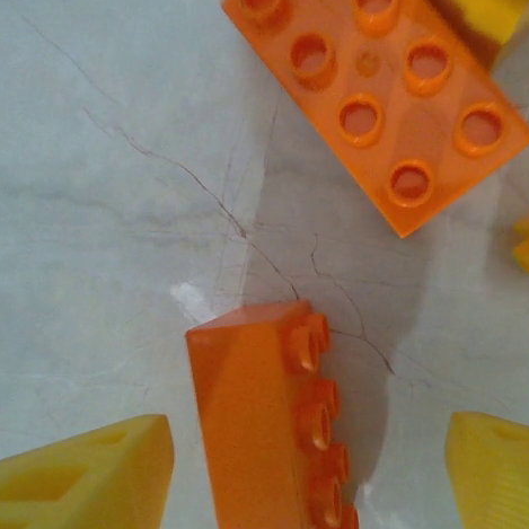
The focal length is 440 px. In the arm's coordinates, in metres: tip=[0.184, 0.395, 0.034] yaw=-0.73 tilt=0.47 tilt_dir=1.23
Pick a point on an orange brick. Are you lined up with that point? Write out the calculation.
Orange brick: pixel (262, 415)
Where the gripper would land: (307, 436)
Gap right in the image ≈ -0.007 m
Gap up in the image ≈ 0.007 m
Image right, in the arm's axes = (cos(yaw), sin(yaw)) = (cos(-0.73), sin(-0.73)) = (0.745, -0.667)
Image up, in the arm's axes = (-sin(yaw), cos(yaw)) = (0.667, 0.745)
Move = gap right * image right + gap up * image up = -0.007 * (0.745, -0.667) + 0.007 * (0.667, 0.745) = (-0.001, 0.010) m
New position = tip + move = (0.184, 0.395) + (-0.001, 0.010) = (0.183, 0.405) m
Distance to move = sqrt((-0.001)^2 + 0.010^2) = 0.010 m
Lined up (within 0.02 m)? 0.010 < 0.02, so yes
